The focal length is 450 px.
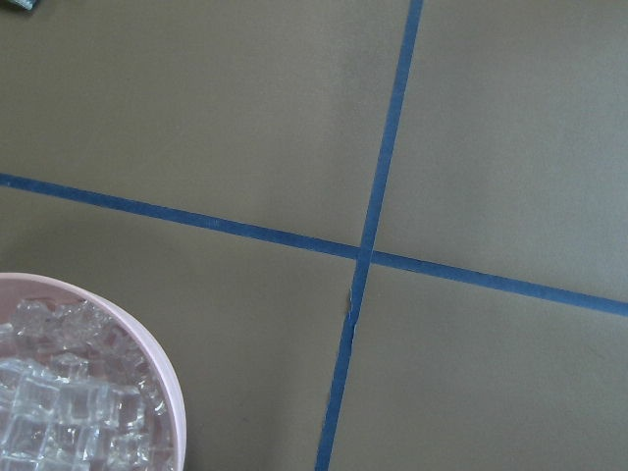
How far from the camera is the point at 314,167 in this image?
0.359m

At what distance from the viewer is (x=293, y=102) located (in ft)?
1.198

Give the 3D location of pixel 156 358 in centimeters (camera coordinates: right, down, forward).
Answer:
(-9.0, 7.1, 25.8)

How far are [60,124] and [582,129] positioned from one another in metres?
0.418

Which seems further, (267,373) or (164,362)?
(267,373)

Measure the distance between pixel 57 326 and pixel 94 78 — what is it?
0.662 feet

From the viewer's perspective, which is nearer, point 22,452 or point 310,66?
point 22,452

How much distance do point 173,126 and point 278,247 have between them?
130mm

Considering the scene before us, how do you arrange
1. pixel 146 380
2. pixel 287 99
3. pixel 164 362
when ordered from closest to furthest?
pixel 164 362
pixel 146 380
pixel 287 99

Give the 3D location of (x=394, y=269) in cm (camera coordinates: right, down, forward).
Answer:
(6.1, 2.7, 34.9)

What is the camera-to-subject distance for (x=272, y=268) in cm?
35.1

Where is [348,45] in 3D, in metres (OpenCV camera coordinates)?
(0.027, -0.154, 0.370)

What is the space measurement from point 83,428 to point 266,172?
8.48 inches

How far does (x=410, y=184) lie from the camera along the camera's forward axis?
0.356 metres

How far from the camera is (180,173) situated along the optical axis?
1.183 feet

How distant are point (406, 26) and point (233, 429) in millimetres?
345

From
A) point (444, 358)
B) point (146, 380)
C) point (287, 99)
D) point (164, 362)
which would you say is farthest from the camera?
point (287, 99)

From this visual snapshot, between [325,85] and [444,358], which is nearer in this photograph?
[444,358]

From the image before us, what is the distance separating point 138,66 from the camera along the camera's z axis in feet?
1.217

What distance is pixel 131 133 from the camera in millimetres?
365

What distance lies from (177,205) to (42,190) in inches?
4.30

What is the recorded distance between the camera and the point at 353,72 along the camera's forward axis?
36.7cm

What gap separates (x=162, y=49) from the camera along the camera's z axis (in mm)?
372
